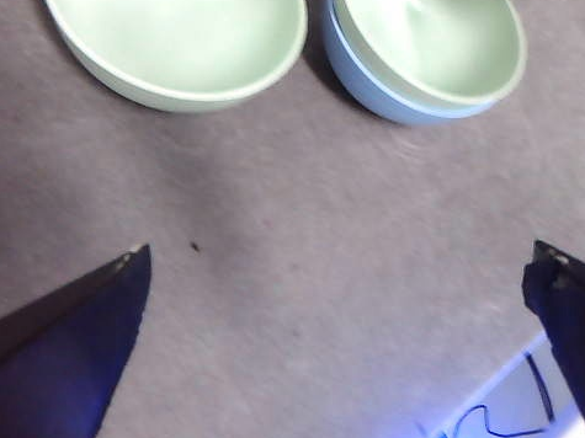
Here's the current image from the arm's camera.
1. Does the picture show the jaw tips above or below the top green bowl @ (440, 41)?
below
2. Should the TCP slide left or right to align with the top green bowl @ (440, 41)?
right
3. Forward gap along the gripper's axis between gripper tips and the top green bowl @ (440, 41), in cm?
approx. 31.6 cm
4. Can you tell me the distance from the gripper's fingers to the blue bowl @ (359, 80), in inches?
approx. 9.4 in
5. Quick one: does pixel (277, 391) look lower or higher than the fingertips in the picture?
lower
